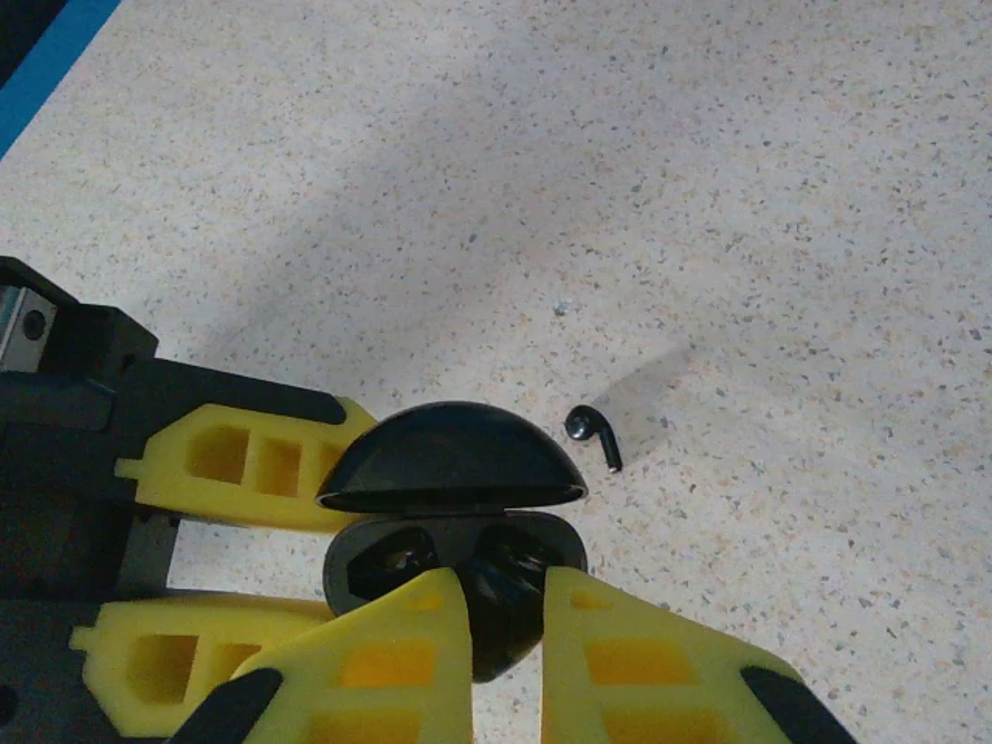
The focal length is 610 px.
(1) Find the depth of the black earbud at (583,422).
Solution: The black earbud at (583,422) has a depth from the camera of 25.8 centimeters.
(2) Depth to the blue strip, please.
Solution: The blue strip lies at roughly 50.6 centimeters from the camera.
(3) how big is the lid at (439,458) lengthwise
Solution: The maximum extent of the lid at (439,458) is roughly 3.9 centimeters.
